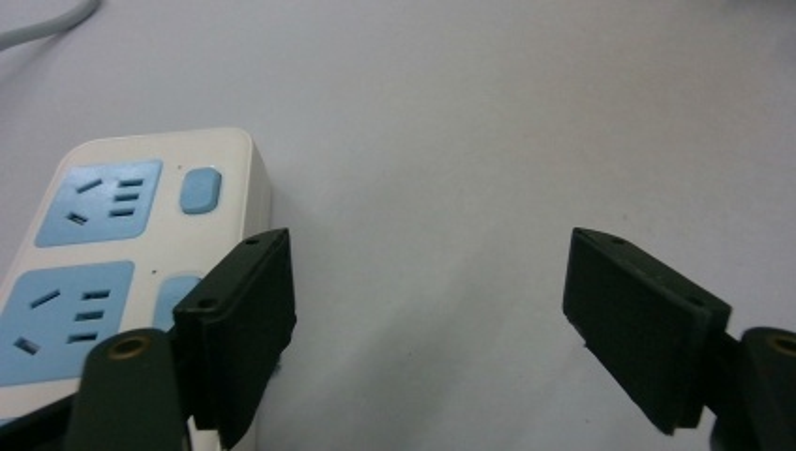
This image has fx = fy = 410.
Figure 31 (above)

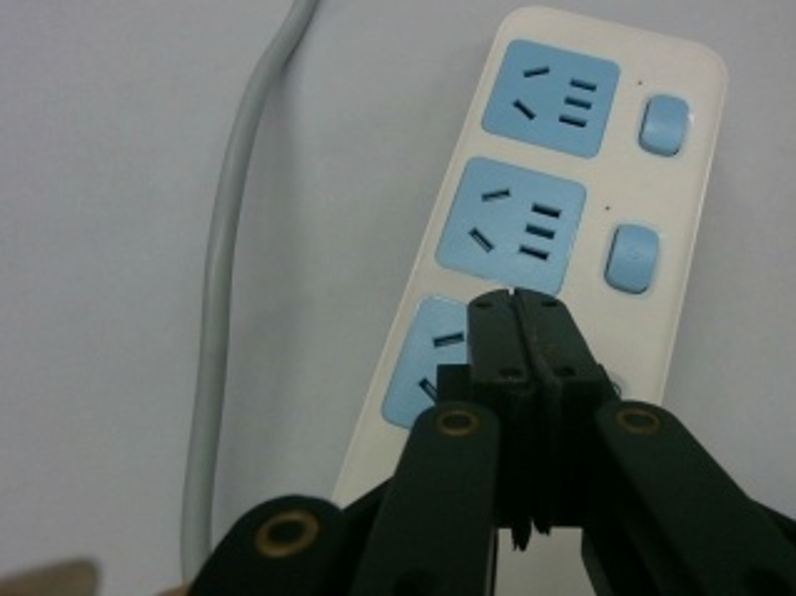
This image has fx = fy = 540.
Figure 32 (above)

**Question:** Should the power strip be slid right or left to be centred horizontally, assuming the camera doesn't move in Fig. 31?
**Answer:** right

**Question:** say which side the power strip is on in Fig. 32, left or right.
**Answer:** right

